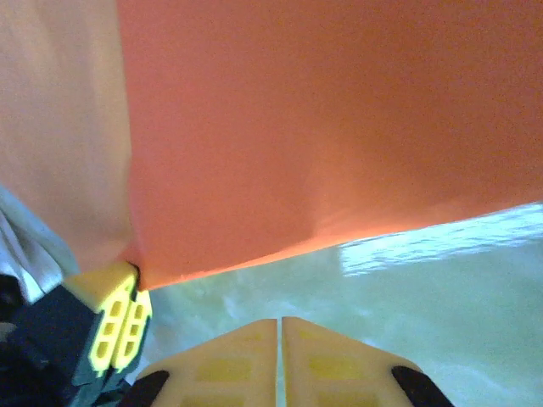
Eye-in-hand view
* **camera range to the spot at (493, 298) (centimetres):** 12
* **the paper at (322, 127) to the spot at (416, 287) dist (centimetres):** 8
* **the spot at (103, 147) vs the spot at (416, 287) nearer:** spot at (416, 287)
